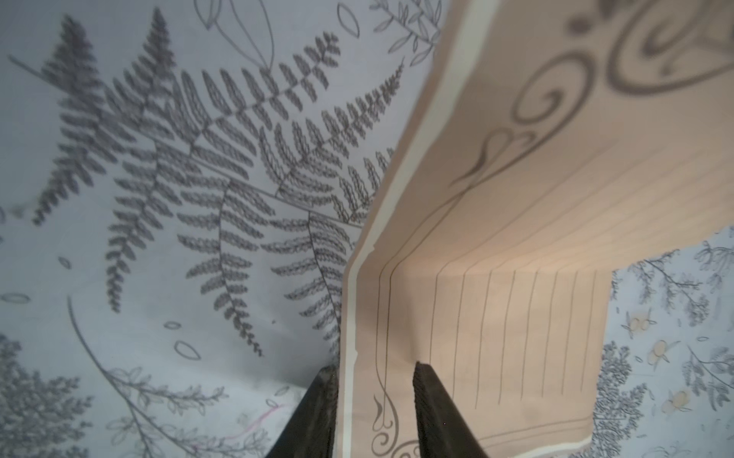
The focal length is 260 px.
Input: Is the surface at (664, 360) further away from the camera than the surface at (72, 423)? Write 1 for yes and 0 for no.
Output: 1
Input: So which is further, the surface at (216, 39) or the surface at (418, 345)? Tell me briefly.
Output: the surface at (418, 345)
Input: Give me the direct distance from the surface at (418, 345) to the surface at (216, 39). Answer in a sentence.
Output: It's about 4.7 in.
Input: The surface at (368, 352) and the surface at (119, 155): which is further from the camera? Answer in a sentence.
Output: The surface at (368, 352) is the farther one.
